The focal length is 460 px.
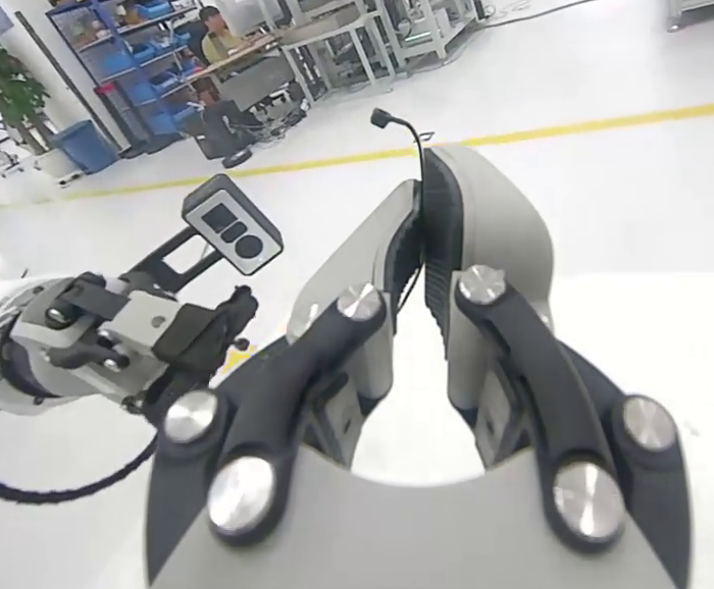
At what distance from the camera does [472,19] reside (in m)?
3.66

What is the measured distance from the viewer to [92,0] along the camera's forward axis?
3.92 meters

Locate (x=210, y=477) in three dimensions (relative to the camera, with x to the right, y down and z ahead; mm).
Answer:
(-20, 24, 77)

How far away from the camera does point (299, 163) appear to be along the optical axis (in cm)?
314.6

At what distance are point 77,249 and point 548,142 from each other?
10.764 ft

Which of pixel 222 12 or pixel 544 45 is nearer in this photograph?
pixel 544 45

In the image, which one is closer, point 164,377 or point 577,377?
point 577,377

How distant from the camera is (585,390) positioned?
0.07 metres

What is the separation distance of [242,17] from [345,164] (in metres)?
2.01

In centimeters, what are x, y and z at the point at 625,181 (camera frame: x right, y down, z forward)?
(103.5, -42.4, 157.7)

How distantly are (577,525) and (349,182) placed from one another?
2.63 metres

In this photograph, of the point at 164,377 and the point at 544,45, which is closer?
the point at 164,377

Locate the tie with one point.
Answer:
(383, 119)

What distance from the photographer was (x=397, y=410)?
0.53 m

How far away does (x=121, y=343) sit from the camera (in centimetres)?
22.4

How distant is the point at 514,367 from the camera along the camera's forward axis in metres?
0.07

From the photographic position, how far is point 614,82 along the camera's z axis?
2.13 m

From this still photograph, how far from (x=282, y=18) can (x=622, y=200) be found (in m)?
3.54
